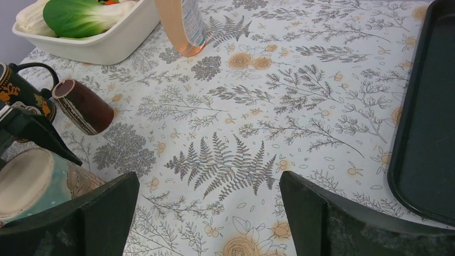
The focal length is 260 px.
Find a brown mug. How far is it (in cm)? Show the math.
Position in the image: (90, 112)
Endpoints: (60, 83), (105, 128)
Apparent size = sqrt((105 - 60)^2 + (128 - 83)^2) = 64 px
Real size: about 9.9 cm
Distance = focal length * real size / apparent size = 260 * 9.9 / 64 = 40.2 cm
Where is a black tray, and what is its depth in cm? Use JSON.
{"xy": [423, 172], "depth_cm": 27.5}
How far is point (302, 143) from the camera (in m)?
0.333
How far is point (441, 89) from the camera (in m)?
0.317
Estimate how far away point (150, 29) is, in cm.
54.7
